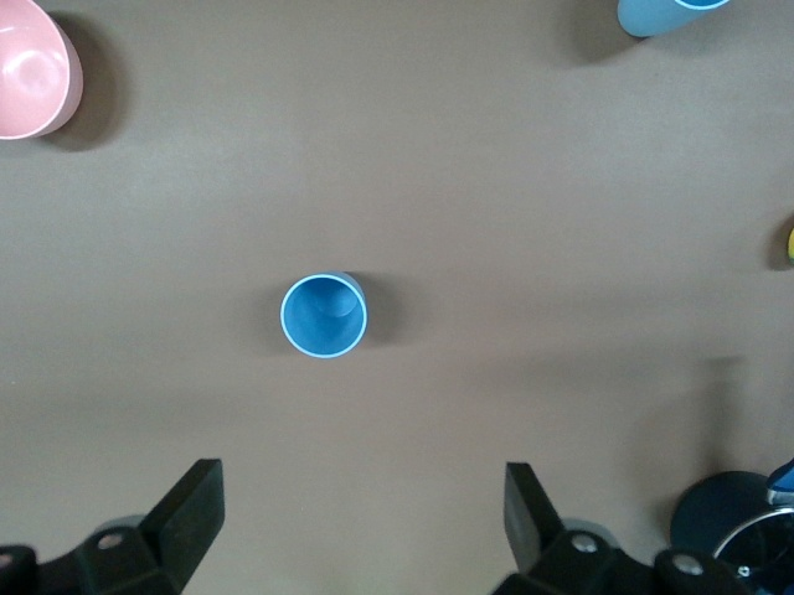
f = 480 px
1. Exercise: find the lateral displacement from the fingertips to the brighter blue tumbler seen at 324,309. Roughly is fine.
Roughly 0.07m to the left.
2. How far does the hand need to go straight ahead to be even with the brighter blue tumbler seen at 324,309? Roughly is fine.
About 0.38m, forward only.
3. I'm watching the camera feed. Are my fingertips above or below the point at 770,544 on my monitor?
In the photo, the fingertips are above the point at 770,544.
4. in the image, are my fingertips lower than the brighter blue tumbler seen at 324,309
Yes.
